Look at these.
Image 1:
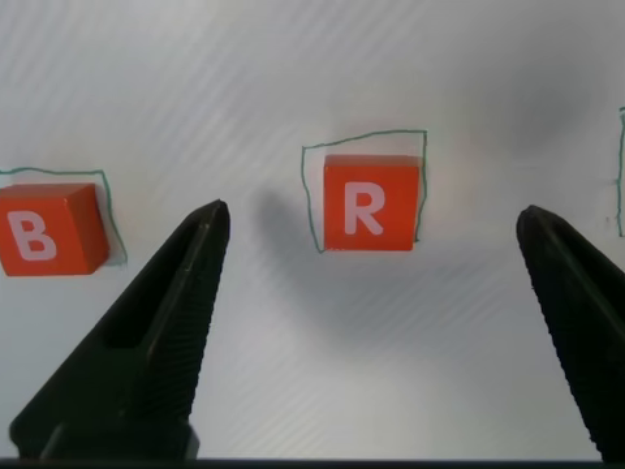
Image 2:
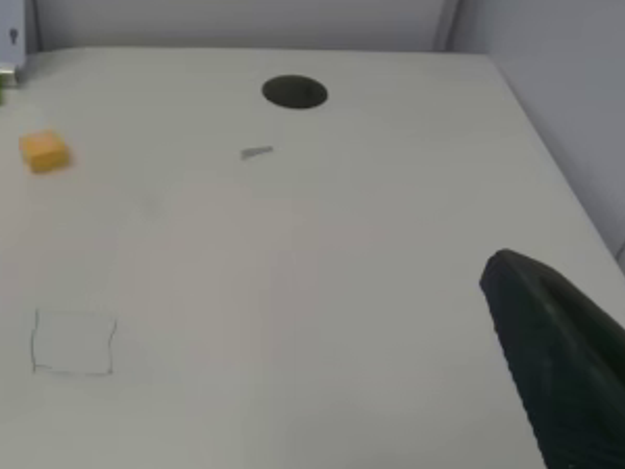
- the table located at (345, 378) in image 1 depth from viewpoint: 17.7 cm
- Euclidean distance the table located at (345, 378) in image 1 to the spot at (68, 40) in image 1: 15.6 cm
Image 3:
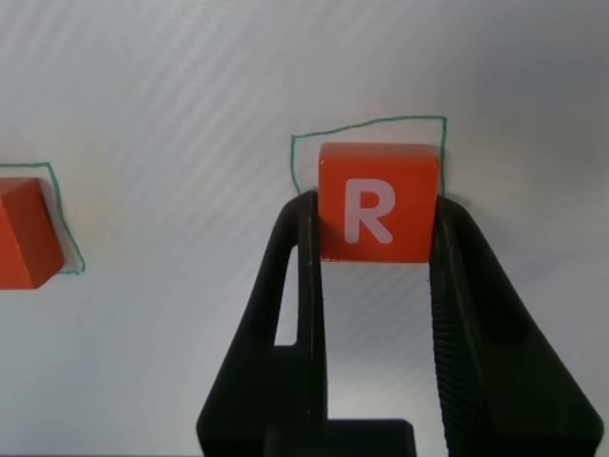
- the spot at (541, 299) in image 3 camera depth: 13.2 cm
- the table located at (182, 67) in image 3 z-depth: 11.2 cm
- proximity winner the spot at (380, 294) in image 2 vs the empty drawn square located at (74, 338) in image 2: the empty drawn square located at (74, 338) in image 2
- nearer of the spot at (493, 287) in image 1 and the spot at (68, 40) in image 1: the spot at (68, 40) in image 1
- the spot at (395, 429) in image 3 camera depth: 6.3 cm
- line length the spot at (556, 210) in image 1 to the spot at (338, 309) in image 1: 8.8 cm
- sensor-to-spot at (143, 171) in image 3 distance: 12.5 cm
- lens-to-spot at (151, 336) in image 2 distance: 39.3 cm
